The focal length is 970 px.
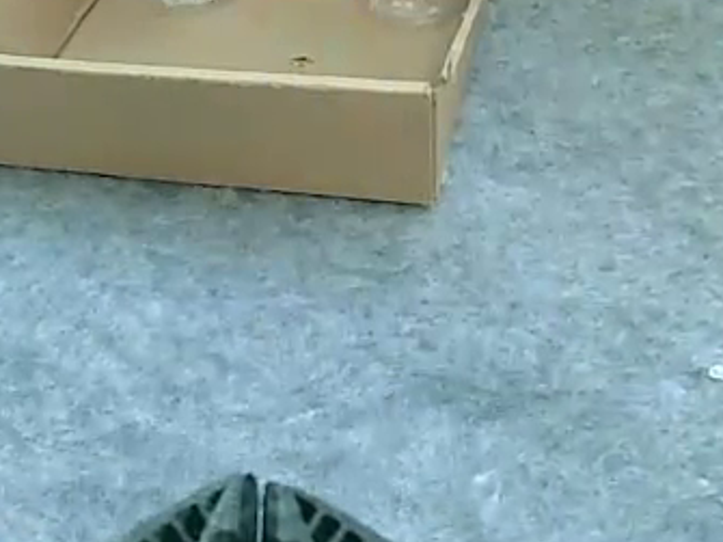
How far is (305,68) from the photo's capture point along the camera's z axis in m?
0.34

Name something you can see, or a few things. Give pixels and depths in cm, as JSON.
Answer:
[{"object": "box", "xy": [199, 130], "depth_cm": 27.7}]

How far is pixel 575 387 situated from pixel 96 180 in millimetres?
160

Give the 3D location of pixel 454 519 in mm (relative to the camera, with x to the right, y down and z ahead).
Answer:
(21, 55, 215)

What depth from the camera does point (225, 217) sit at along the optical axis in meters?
0.29

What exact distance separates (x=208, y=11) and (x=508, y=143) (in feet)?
0.43

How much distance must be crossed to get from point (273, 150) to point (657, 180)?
112 millimetres

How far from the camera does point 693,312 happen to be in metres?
0.25

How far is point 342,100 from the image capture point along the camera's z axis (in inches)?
10.18

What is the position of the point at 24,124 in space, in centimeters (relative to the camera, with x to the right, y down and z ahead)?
(-10.1, -4.4, 29.1)

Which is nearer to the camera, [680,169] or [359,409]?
[359,409]

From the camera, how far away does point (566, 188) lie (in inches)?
11.34

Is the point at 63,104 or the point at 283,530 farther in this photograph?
the point at 63,104

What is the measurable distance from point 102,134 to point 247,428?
0.11 m

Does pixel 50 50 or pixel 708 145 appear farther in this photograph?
pixel 50 50

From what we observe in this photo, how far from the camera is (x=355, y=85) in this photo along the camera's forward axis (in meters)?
0.26

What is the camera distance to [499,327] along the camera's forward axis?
0.25 meters

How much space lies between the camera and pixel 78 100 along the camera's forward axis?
0.28m
